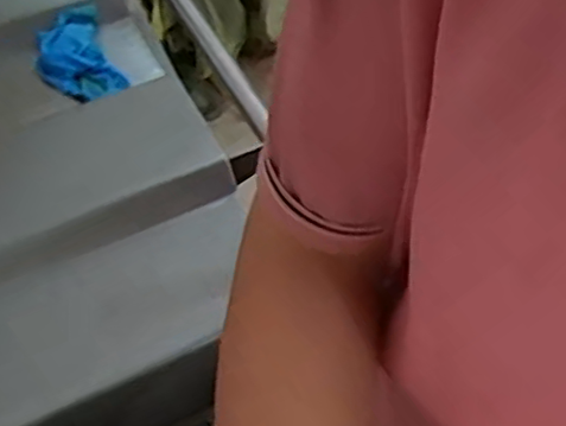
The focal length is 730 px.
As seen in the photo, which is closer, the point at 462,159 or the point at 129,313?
the point at 462,159

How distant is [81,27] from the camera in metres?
0.76

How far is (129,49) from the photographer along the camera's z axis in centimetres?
76.9

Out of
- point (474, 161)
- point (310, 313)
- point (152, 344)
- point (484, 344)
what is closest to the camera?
point (474, 161)

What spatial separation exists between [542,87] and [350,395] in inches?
7.96

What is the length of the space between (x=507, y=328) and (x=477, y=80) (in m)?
0.10

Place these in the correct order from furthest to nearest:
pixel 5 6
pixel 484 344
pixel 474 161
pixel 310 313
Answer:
1. pixel 5 6
2. pixel 310 313
3. pixel 484 344
4. pixel 474 161

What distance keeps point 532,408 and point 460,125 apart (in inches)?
4.77

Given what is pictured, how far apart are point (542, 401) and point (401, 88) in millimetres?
133

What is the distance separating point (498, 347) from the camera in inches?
11.26

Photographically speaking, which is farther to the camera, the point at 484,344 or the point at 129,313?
the point at 129,313

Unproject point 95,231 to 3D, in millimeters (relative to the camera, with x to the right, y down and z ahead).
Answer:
(-154, 16, 604)

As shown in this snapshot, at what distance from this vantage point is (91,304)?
1.830ft

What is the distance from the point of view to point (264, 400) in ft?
1.20

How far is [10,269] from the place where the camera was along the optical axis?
59.7 cm

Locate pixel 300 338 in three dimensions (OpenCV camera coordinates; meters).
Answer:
(0.009, 0.063, 0.369)

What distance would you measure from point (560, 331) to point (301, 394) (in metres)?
0.15

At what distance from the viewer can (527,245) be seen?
25.4 centimetres

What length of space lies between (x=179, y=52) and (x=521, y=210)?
4.984 feet

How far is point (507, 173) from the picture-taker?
0.812 ft

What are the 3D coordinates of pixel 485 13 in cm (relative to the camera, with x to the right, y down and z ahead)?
(6.2, -6.1, 22.2)

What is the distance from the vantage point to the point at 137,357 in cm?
55.4

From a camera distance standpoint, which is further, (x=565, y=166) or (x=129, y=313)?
(x=129, y=313)
